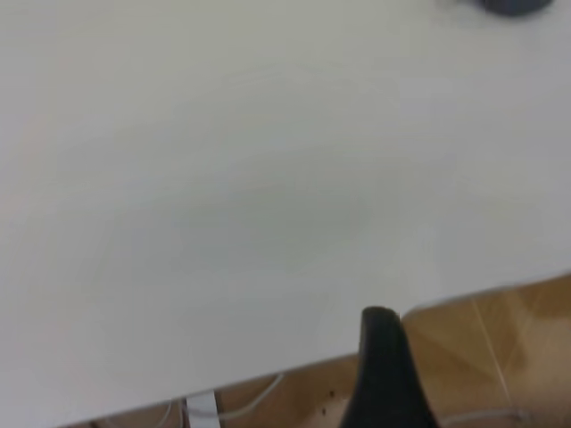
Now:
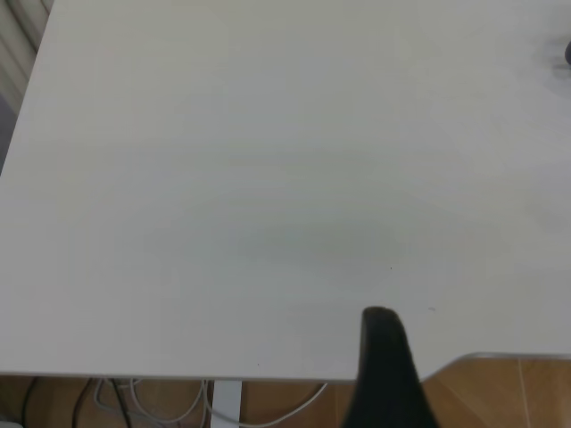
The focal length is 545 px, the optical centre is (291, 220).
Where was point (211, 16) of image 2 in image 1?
[75, 22]
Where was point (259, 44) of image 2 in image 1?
[134, 42]
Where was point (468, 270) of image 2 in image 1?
[394, 230]
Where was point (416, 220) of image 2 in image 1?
[334, 192]
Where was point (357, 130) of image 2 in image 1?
[256, 113]
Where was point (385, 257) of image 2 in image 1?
[312, 236]
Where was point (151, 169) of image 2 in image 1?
[49, 201]
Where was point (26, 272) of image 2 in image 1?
out of view
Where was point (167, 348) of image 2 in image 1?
[112, 384]
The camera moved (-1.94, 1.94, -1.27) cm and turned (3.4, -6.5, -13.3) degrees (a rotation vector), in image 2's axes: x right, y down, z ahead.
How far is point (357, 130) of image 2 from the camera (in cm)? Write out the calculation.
In image 1: (256, 113)
Lens distortion: small
Without the rotation = (256, 113) rotated by (-3.4, 6.5, 13.3) degrees = (339, 148)
Disparity in x = 339 − 357 = -18 px
Pixels from centre = 339 − 291 = 48 px
Depth = (focal length × move right − pixels from centre × move ahead) / disparity = (545 × (-1.94) − 48 × (-1.27)) / (-18) = (-1057.3 − (-60.96)) / (-18) = -996.34 / (-18) = 55.4 cm
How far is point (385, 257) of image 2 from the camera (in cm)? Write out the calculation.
In image 1: (312, 236)
Lens distortion: small
Without the rotation = (312, 236) rotated by (-3.4, 6.5, 13.3) degrees = (366, 280)
Disparity in y = 280 − 257 = 23 px
Pixels from centre = 280 − 220 = 60 px
Depth = (focal length × move down − pixels from centre × move ahead) / disparity = (545 × 1.94 − 60 × (-1.27)) / 23 = (1057.3 − (-76.2)) / 23 = 1133.5 / 23 = 49.3 cm
